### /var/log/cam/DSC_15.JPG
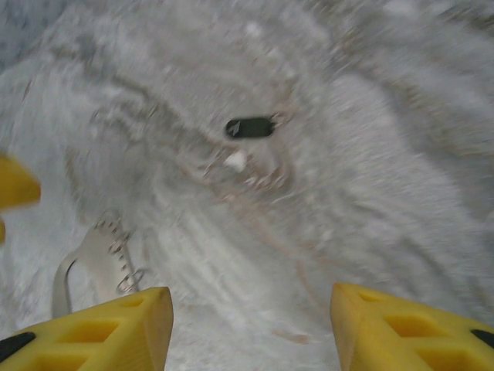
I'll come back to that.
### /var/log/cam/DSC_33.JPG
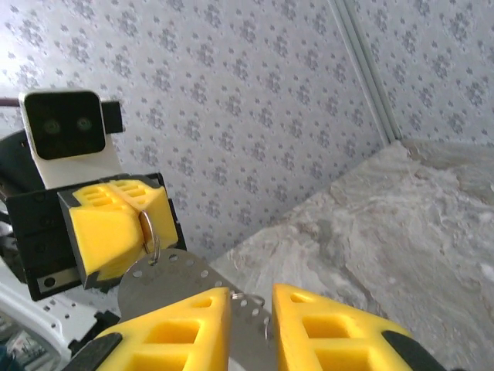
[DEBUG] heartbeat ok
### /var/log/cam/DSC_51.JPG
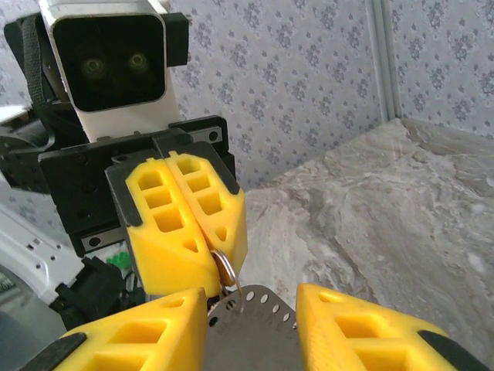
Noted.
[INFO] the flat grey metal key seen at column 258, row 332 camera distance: 11.2 cm.
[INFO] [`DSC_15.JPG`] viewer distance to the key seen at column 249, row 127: 28.0 cm.
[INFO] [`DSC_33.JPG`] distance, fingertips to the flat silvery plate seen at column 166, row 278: 5.9 cm.
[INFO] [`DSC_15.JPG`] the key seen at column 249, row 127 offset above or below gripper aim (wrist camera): Up by 0.1 cm.
